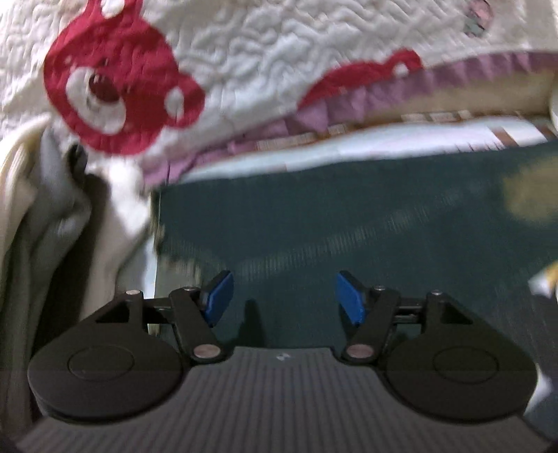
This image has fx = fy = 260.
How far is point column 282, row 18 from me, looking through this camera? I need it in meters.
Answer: 0.232
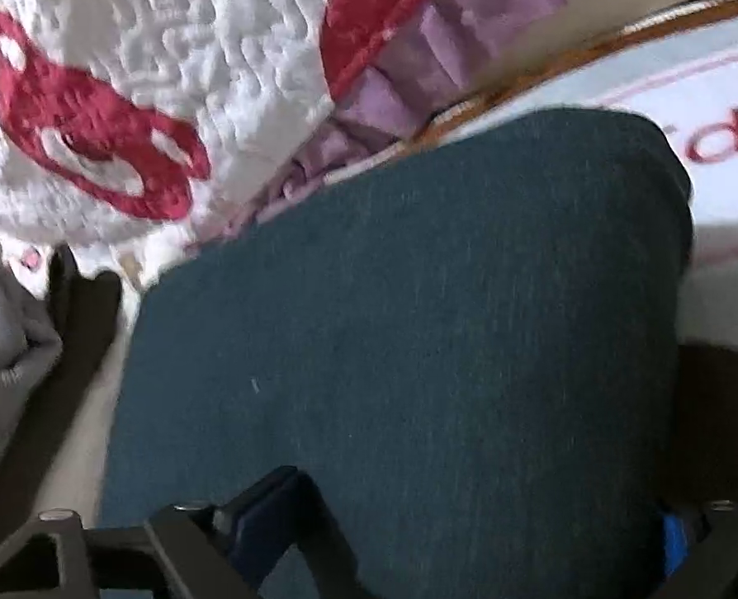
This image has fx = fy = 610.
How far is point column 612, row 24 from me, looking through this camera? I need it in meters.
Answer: 0.256
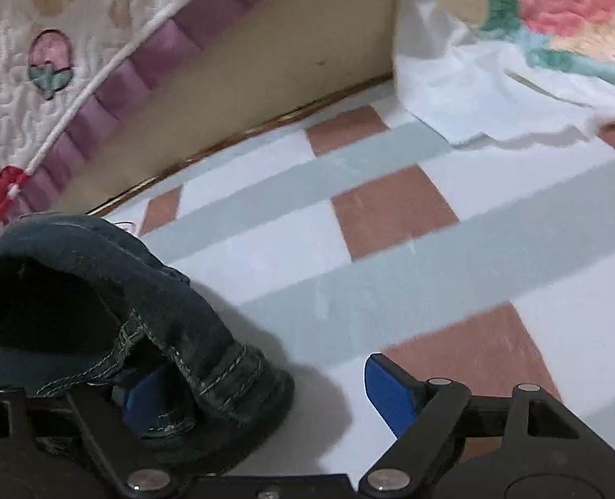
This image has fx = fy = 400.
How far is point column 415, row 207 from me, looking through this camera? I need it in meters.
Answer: 0.256
